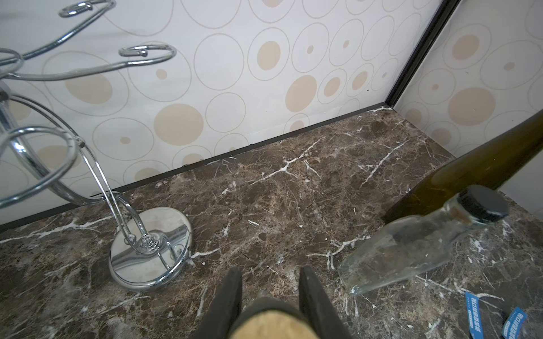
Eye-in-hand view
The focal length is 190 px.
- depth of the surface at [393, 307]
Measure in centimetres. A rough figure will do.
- Roughly 34 cm from the viewpoint.
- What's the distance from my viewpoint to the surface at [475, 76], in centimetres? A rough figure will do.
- 54 cm, roughly.
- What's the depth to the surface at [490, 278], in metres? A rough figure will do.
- Estimated at 0.37 m.
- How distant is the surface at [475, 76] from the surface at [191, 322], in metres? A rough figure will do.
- ~0.88 m
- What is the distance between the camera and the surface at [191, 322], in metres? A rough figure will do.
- I'd estimate 0.31 m.
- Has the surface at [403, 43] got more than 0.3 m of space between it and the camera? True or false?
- true
